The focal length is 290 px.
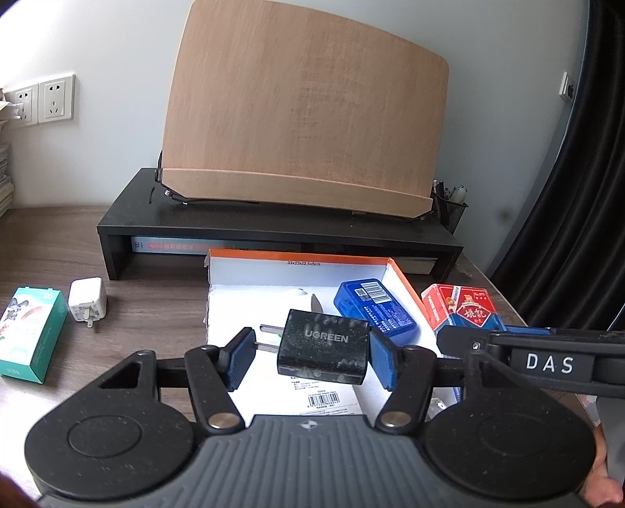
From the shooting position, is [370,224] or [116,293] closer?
[116,293]

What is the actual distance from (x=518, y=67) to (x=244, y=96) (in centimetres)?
63.9

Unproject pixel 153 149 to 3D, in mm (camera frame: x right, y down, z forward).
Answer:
(-266, -198, 411)

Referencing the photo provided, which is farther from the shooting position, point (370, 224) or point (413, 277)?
point (413, 277)

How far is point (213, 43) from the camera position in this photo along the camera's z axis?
0.264m

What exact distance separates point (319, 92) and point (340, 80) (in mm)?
35

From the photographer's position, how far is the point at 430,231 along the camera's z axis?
0.415 metres

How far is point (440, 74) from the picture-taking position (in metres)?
0.350

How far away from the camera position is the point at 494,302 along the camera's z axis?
17.24 inches

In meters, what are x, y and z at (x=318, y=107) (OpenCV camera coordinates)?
(0.010, -0.203, 0.333)

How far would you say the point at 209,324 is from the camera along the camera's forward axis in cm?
28.4

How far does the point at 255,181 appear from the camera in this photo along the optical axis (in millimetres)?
337

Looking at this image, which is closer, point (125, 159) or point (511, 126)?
point (125, 159)

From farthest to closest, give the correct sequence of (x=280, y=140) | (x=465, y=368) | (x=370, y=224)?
1. (x=370, y=224)
2. (x=280, y=140)
3. (x=465, y=368)

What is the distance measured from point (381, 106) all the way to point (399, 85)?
0.047 meters

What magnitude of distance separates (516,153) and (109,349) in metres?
0.890

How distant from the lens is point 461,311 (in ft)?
0.583

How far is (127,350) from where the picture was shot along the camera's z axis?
0.764 ft

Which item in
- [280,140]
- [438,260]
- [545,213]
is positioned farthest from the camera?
[545,213]

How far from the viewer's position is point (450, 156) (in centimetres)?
55.0

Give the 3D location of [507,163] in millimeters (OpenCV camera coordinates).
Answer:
(504, -265, 590)

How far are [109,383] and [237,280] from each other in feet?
0.875

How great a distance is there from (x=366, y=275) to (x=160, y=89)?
0.429 metres
